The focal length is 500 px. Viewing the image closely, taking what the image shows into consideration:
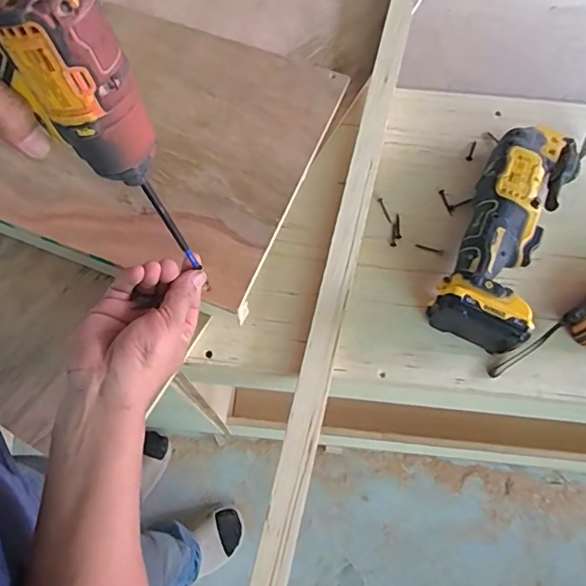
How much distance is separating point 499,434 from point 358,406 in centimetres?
35.5

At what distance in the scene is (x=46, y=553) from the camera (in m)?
0.330

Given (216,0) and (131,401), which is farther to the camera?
(216,0)

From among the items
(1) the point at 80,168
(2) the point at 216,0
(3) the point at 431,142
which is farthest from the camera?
(2) the point at 216,0

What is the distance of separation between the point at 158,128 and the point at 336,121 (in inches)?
8.36

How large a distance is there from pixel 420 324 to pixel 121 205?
333 mm

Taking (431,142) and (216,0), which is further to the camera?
(216,0)

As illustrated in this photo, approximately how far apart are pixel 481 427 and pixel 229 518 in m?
0.658

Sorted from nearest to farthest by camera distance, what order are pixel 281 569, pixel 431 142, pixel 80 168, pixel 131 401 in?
pixel 131 401 < pixel 281 569 < pixel 80 168 < pixel 431 142

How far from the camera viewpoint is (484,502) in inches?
50.28

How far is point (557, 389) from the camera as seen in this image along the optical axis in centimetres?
49.7

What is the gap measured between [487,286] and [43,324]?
0.434 meters

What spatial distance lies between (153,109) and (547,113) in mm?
485

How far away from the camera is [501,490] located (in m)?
1.279

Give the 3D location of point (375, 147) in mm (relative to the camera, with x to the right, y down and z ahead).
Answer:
(94, -167, 571)

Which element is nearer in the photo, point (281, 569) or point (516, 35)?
point (281, 569)

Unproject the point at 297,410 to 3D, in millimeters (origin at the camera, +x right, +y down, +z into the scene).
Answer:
(4, 111, 470)

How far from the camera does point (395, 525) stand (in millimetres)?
1256

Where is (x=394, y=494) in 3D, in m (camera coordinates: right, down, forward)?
(0.257, 0.513, 1.279)

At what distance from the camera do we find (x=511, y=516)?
127.0 centimetres

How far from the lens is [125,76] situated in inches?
10.60

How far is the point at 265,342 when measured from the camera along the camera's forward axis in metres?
0.508

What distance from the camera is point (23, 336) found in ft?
1.593
